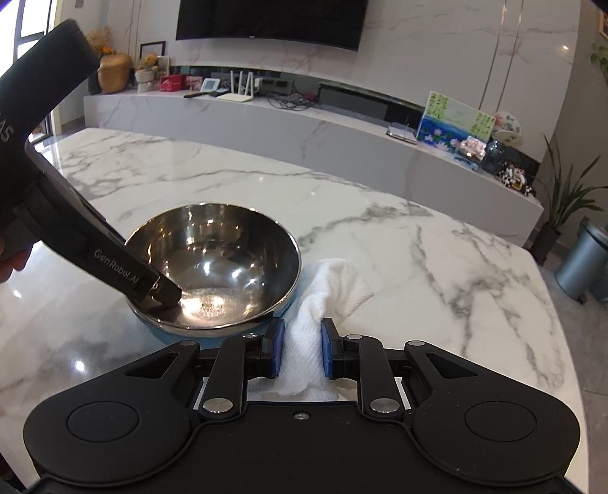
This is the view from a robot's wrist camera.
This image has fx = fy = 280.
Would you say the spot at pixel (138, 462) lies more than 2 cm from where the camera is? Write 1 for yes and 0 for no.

1

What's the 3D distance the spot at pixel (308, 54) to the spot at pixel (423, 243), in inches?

Looks like 57.0 in.

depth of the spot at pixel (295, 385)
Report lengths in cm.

It's about 11.1 cm away.

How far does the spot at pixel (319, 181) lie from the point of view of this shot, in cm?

Somewhere near 46.7 cm.

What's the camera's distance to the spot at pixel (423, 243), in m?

Roughly 0.375 m.

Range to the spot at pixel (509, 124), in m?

1.089 m from the camera.

